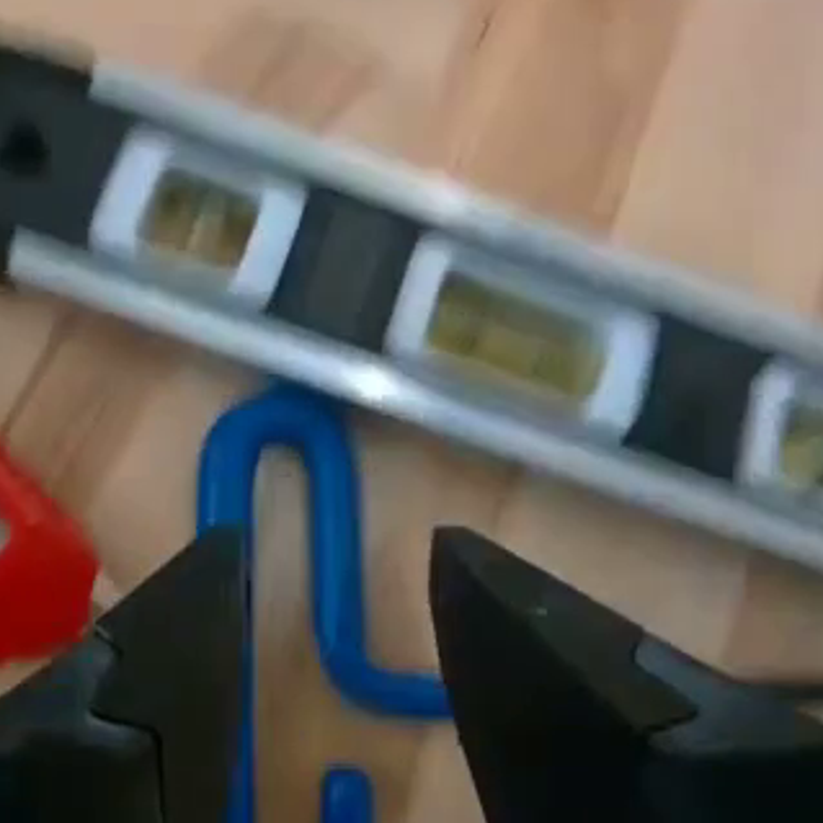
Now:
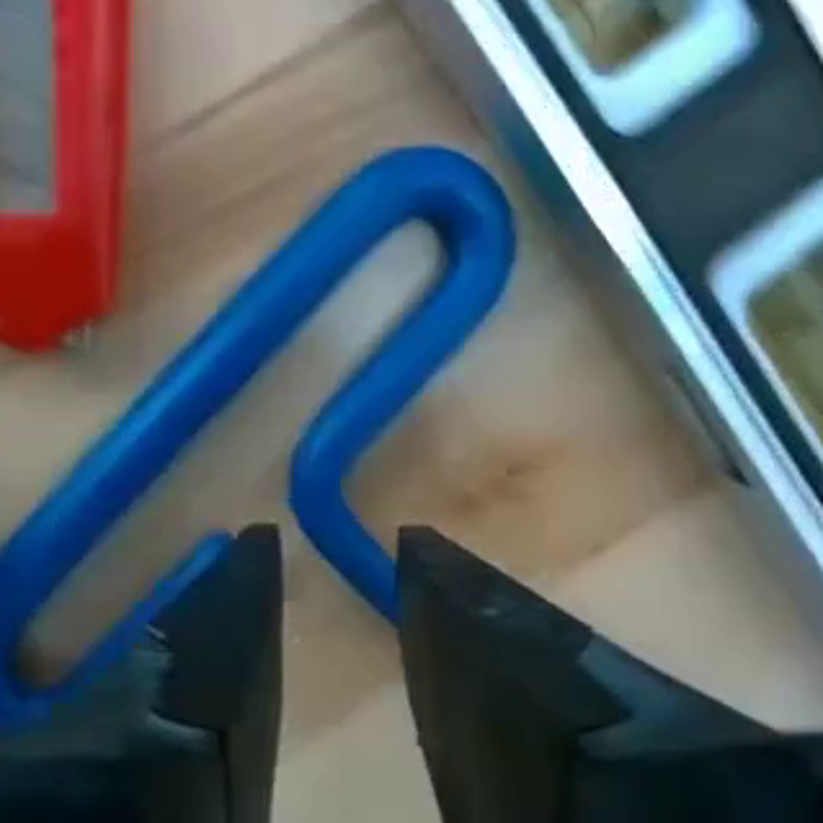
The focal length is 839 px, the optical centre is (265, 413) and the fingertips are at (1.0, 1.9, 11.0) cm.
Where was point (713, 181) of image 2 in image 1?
[349, 279]
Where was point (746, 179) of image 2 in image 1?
[368, 266]
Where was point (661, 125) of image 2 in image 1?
[283, 271]
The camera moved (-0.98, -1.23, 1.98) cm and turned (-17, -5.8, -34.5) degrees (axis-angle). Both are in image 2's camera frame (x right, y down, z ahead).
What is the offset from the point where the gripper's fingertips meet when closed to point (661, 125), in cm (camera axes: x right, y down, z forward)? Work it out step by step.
Match in image 1: (283, 271)
Lens distortion: small
Without the rotation = (283, 271) rotated by (17, 5.8, 34.5) degrees = (534, 73)
Shift in x = 534 - 661 = -127 px
Pixels from centre = 534 - 265 = 269 px
Depth = (focal length · move right - pixels from centre · move ahead) / shift = (839 · (-0.98) - 269 · 1.98) / (-127) = (-822.22 - 532.62) / (-127) = -1354.84 / (-127) = 10.7 cm
Right of the camera = (x - centre x) · depth / focal length = (661 - 265) · 10.7 / 839 = 5.1 cm
Down from the camera = (y - centre y) · depth / focal length = (125 - 413) · 10.7 / 839 = -3.7 cm
Offset = (right, down, depth) - fingertips = (5.1, -3.7, 10.7) - (1.0, 1.9, 11.0) = (4.1, -5.6, -0.3) cm
Is that point where the fingertips would close? no
